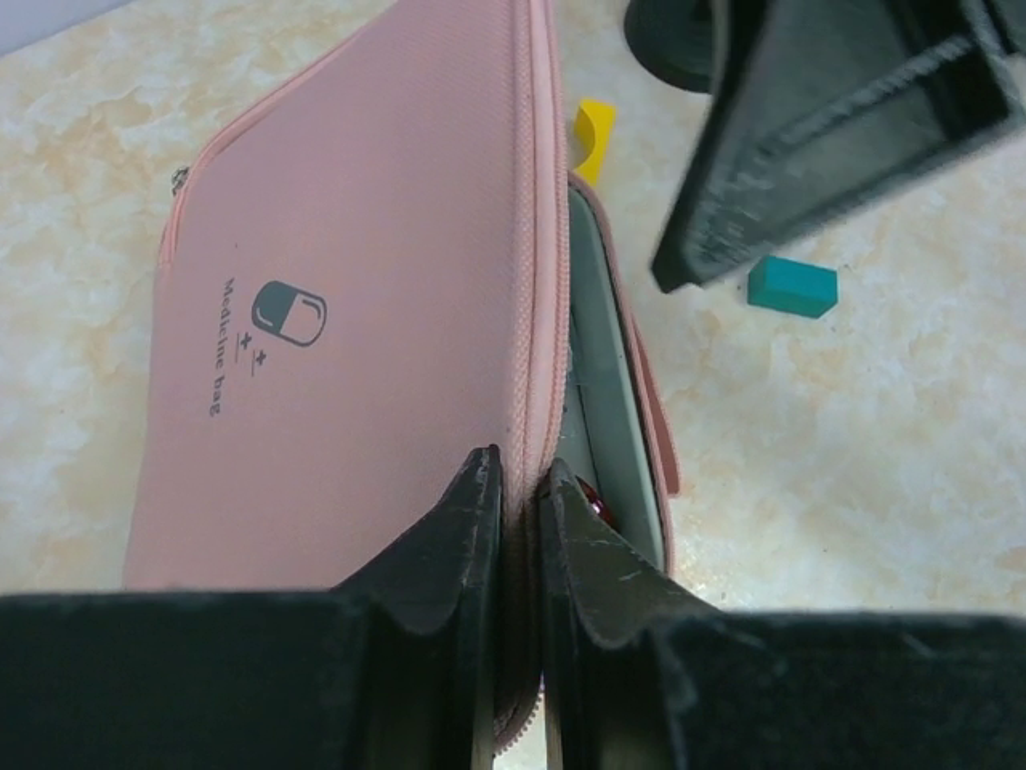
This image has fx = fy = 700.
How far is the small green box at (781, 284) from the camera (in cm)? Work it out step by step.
True size ≈ 5.7 cm
Edge pixels: (749, 277), (838, 297)
Size in pixels = √((838 − 749)² + (297 − 277)²) = 91 px
Depth = focal length × true size / size in pixels = 700 × 5.7 / 91 = 43.8 cm
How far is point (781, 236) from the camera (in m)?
0.174
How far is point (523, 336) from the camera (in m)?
0.145
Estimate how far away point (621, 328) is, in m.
0.354
